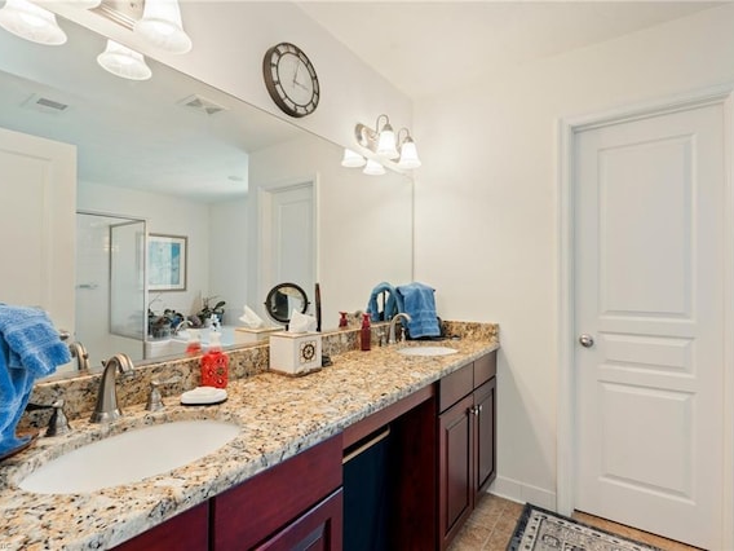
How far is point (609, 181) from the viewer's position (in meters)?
1.98

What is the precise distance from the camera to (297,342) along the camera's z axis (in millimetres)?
1449

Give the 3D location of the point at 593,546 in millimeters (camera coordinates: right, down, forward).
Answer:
(1064, 1269, 1747)

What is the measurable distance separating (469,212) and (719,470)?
1752 mm

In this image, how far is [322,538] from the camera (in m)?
0.99

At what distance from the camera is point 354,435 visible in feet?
3.81

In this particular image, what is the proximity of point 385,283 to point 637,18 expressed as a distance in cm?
182

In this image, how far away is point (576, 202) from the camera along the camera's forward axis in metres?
2.06

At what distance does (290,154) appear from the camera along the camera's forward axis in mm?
1728

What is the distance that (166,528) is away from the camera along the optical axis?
66 cm

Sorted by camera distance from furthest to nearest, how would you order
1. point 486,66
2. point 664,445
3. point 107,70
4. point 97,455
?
point 486,66 > point 664,445 > point 107,70 > point 97,455

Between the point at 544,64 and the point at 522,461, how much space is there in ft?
7.40

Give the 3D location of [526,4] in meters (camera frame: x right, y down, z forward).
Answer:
(0.72, -1.23, 1.70)

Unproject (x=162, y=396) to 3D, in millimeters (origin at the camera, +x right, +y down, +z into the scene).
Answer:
(-622, 367, 1178)

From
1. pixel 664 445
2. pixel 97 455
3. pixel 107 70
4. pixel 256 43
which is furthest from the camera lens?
pixel 664 445

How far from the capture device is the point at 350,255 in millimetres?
2151

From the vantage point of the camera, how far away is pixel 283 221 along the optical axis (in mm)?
1727

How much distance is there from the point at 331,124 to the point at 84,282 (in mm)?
1326

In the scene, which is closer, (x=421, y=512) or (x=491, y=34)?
(x=421, y=512)

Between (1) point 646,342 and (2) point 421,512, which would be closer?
(2) point 421,512

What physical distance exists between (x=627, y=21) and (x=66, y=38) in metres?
2.27

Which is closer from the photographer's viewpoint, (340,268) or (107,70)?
(107,70)

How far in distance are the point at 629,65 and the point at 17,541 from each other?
268cm
